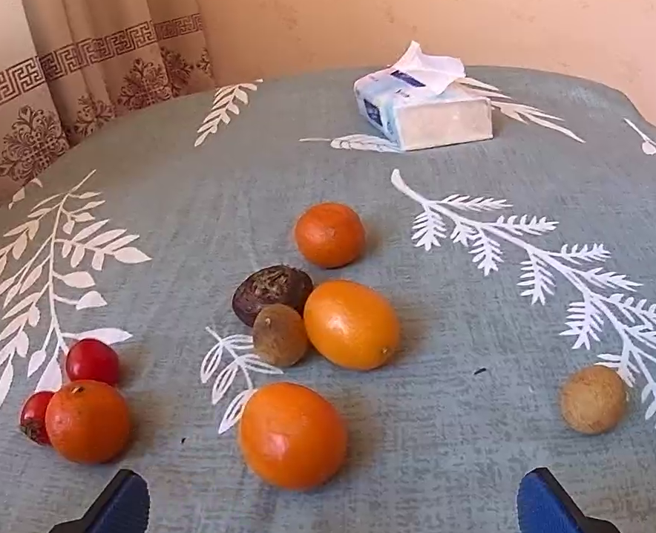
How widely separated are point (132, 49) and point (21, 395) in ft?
2.60

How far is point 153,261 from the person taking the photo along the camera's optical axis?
0.30 m

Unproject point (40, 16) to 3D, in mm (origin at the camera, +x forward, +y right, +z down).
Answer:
(539, -443, -421)

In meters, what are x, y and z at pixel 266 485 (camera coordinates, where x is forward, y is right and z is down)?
(0.156, -0.023, 0.081)

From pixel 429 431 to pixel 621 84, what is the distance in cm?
128.8

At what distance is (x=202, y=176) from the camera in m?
0.41

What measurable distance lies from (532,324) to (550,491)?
13.2cm

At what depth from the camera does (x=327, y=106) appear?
510mm

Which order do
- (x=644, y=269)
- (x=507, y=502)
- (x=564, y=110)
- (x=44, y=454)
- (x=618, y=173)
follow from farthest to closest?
(x=564, y=110)
(x=618, y=173)
(x=644, y=269)
(x=44, y=454)
(x=507, y=502)

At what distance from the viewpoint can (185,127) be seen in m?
0.55

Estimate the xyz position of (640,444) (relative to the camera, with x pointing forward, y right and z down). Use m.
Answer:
(0.140, 0.125, 0.065)

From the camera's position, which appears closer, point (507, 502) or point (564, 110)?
point (507, 502)

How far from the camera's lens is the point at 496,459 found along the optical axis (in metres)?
0.15

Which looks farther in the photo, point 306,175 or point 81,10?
point 81,10

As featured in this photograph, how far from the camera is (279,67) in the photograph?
45.50 inches

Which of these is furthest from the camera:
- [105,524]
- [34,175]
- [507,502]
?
[34,175]

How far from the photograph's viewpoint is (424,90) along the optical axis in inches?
14.75

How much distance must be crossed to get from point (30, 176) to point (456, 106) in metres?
0.61

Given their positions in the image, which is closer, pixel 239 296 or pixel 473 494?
pixel 473 494

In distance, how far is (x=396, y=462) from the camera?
0.16 m

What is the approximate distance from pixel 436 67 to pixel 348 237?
0.776 ft

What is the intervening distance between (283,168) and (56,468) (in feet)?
0.96

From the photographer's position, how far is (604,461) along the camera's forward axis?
0.14 meters
